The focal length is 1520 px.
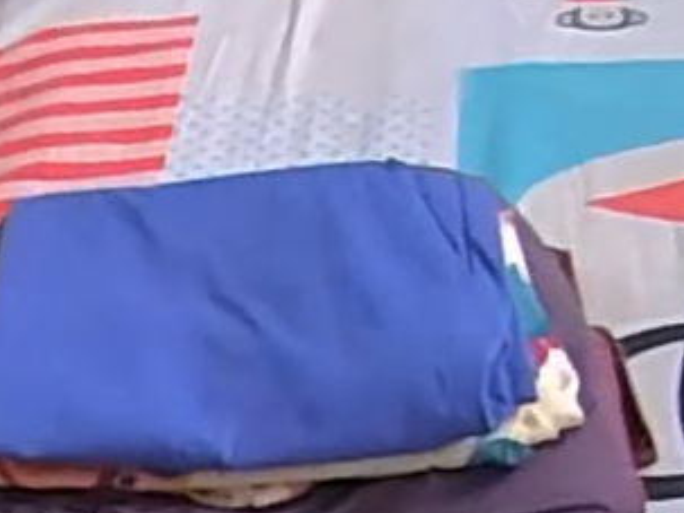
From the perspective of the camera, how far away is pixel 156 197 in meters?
0.65

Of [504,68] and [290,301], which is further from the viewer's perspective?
[504,68]

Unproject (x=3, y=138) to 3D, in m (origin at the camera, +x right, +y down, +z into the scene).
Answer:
(-0.209, -0.072, 0.937)

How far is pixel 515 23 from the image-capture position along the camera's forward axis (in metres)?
0.97

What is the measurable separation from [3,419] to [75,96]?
414 millimetres

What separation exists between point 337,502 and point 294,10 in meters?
0.48

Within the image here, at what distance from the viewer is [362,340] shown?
569mm

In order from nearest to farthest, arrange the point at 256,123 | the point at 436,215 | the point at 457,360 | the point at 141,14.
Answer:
the point at 457,360, the point at 436,215, the point at 256,123, the point at 141,14

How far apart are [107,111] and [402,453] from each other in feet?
1.41

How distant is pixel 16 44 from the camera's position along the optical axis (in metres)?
1.00

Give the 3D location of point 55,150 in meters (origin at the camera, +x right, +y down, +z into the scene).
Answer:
(-0.174, -0.065, 0.923)

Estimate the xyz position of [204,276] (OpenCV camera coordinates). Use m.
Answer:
(-0.056, 0.008, 0.618)

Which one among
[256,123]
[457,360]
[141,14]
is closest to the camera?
[457,360]

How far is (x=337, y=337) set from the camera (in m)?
0.57

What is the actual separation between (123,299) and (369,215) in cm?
10.7

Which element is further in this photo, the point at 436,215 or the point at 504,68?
the point at 504,68

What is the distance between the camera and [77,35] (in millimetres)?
993

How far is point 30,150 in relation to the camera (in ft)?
3.03

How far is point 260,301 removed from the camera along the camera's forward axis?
0.60 metres

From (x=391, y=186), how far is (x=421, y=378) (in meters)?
0.11

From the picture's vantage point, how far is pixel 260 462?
0.57 metres

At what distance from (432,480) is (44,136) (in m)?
0.43
